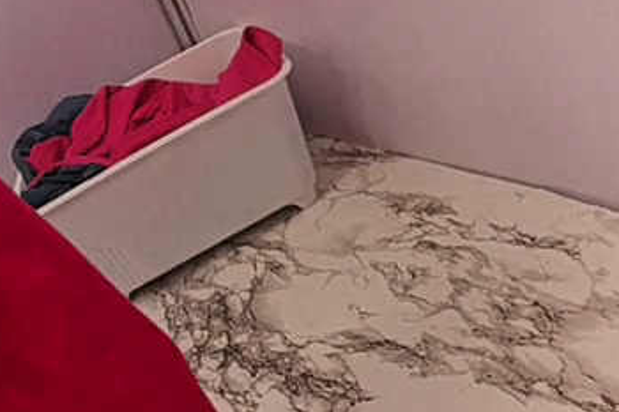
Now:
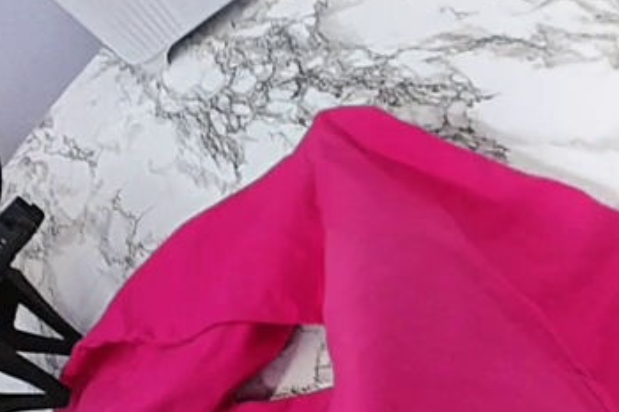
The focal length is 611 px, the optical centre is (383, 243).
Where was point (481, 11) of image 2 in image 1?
[381, 313]
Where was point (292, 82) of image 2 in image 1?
[221, 353]
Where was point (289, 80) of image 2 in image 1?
[218, 350]
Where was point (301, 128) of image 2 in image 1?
[220, 398]
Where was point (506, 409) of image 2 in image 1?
out of view
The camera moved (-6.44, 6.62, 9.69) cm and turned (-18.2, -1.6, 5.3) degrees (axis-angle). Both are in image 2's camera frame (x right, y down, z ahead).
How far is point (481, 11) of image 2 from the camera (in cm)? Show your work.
Same point in image 1: (381, 313)
Lens distortion: too large to triangulate
Depth ≈ 44.1 cm
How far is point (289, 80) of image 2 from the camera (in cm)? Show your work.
Same point in image 1: (218, 350)
Lens distortion: too large to triangulate
Depth ≈ 48.4 cm
